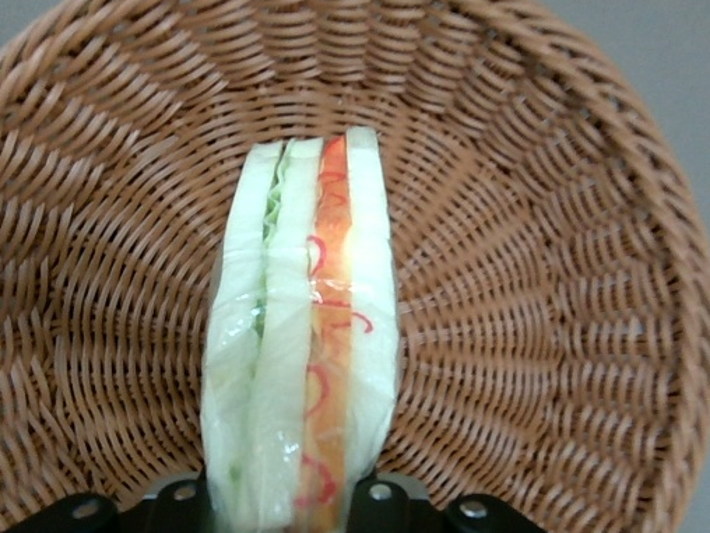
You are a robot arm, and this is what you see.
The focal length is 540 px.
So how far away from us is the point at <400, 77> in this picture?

21.8 cm

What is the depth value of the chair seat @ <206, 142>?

No chair seat in view

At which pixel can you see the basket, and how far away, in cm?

<56, 258>, 21.6 cm

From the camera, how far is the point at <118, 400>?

21.9 cm

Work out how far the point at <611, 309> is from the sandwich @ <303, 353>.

14.2 cm

